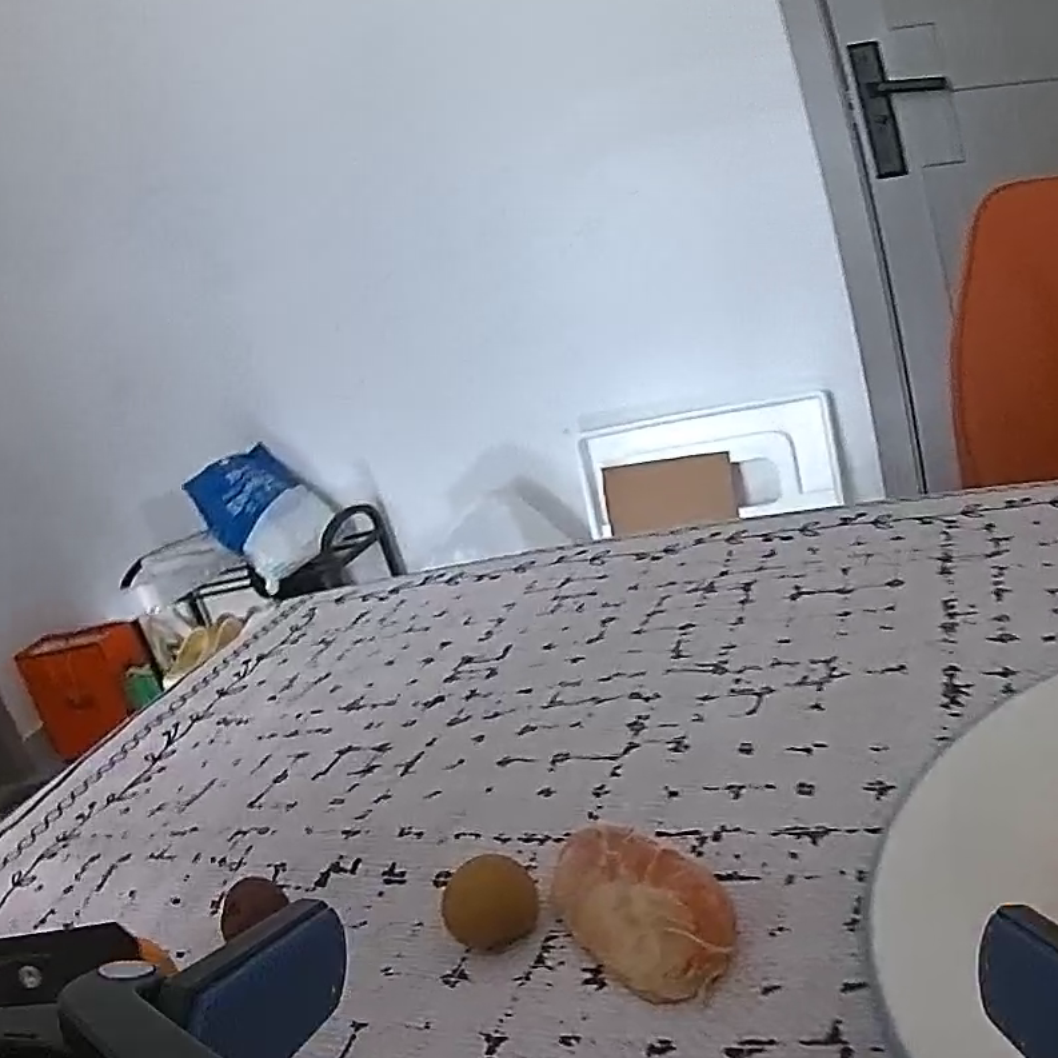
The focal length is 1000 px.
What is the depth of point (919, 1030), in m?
0.166
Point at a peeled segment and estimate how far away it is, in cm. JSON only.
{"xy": [639, 901], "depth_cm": 25.4}
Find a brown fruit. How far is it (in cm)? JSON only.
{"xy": [491, 901], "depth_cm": 26.9}
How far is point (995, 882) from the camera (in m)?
0.214
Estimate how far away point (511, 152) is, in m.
1.603
